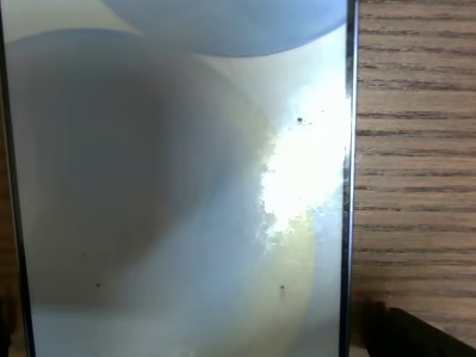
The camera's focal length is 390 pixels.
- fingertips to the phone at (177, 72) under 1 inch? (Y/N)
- N
